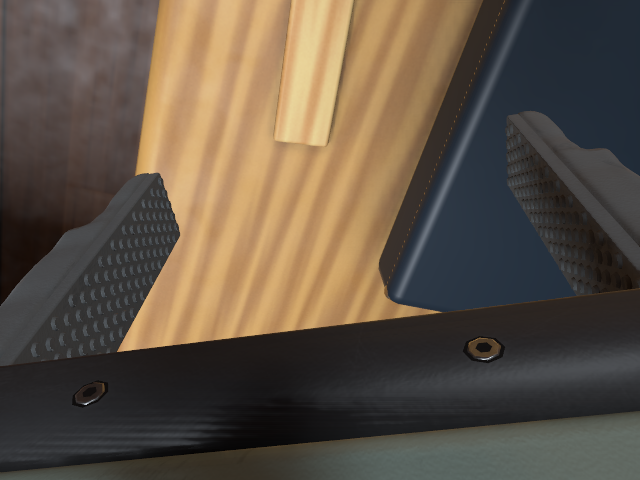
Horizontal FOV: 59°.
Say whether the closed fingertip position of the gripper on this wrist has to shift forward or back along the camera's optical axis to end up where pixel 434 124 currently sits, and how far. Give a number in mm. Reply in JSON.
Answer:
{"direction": "forward", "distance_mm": 172}

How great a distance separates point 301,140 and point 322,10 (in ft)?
0.273

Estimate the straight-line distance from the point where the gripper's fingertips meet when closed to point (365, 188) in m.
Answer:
0.233

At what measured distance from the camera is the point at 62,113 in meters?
1.140

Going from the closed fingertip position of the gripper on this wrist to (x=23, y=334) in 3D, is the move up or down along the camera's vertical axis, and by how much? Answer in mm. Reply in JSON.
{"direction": "down", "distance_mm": 39}

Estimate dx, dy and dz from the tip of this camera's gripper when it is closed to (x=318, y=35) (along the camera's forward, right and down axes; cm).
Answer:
(16.5, -0.5, -10.6)

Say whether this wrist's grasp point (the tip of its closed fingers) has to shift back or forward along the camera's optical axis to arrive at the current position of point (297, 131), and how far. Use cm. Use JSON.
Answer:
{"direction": "forward", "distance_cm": 19.5}

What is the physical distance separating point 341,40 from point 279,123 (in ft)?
0.216

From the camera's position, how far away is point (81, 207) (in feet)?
4.092

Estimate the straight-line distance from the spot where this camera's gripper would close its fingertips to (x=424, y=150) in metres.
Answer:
0.194

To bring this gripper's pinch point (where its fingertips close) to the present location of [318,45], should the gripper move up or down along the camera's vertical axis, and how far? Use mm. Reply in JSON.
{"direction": "up", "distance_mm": 101}

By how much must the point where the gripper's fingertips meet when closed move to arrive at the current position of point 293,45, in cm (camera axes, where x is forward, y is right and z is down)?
(16.7, -2.1, -10.0)

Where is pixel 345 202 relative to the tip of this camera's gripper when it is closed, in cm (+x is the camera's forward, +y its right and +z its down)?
(23.5, 1.5, -0.8)

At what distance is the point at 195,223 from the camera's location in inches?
16.42

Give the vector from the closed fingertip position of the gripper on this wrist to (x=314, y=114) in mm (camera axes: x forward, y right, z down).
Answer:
(190, -8, -63)

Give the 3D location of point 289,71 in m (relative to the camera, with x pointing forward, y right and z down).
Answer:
(0.359, -0.019, -0.107)

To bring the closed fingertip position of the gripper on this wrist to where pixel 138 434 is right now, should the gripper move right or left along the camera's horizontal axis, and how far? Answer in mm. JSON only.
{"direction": "left", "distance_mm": 25}

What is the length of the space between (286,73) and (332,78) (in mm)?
30

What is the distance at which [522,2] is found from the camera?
28.7 cm

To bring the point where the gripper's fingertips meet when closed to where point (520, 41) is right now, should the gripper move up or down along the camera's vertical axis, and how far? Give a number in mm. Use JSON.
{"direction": "up", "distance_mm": 84}
